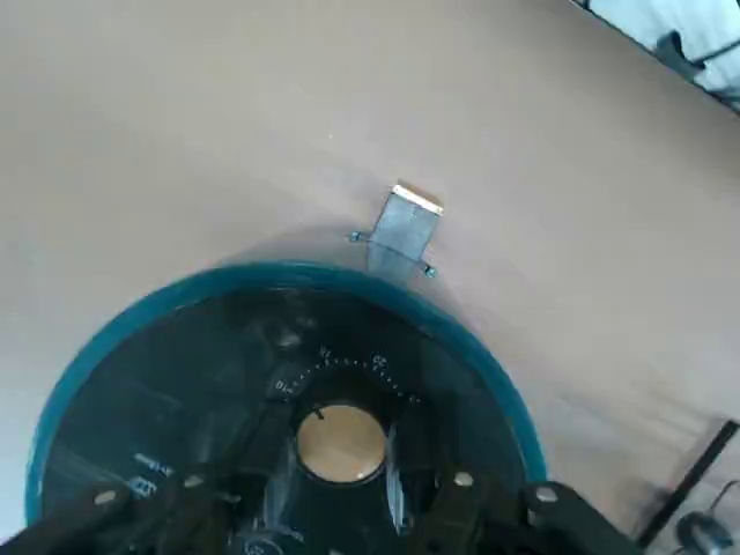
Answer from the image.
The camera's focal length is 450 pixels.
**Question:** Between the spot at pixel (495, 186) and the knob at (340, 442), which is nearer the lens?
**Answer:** the knob at (340, 442)

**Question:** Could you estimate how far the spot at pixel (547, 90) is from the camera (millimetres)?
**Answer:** 403 millimetres

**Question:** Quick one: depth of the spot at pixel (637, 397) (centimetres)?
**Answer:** 43.8 centimetres

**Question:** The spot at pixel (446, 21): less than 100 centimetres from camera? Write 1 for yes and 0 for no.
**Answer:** 1

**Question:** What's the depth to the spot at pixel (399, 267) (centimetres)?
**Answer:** 28.5 centimetres

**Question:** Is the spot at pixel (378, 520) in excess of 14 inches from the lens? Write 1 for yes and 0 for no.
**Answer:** 0

